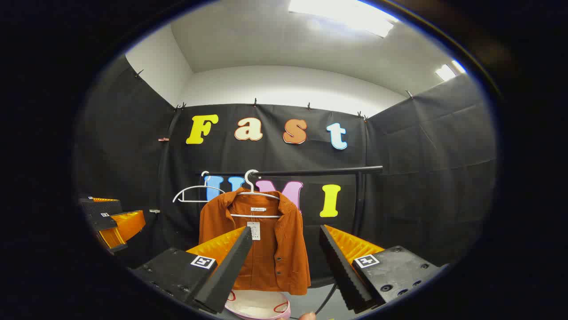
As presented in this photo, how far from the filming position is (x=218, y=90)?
4.921ft

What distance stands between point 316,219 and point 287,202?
0.65m

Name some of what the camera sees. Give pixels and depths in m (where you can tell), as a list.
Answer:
- black rail (310,172): 0.392 m
- pale pink laundry hamper (258,307)
- rust-orange corduroy jacket (262,240): 0.484 m
- empty white hanger (195,193)

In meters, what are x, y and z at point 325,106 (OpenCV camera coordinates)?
(0.434, -0.710, 1.391)

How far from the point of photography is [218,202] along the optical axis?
0.45m

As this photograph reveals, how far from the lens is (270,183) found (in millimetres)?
1042

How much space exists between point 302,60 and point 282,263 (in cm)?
269.7

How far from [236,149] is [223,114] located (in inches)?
17.13

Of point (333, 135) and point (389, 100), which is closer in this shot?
point (333, 135)

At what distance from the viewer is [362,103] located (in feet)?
5.86

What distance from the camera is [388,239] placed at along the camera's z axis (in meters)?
0.74

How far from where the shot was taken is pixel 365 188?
1.11 m

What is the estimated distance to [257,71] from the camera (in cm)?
167.6

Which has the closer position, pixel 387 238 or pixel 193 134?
pixel 387 238

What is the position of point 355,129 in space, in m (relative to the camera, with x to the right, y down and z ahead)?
(0.718, -0.392, 1.285)

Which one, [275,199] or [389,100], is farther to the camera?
[389,100]

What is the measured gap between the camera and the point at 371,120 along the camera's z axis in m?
1.26

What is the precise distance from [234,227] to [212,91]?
188.0 cm
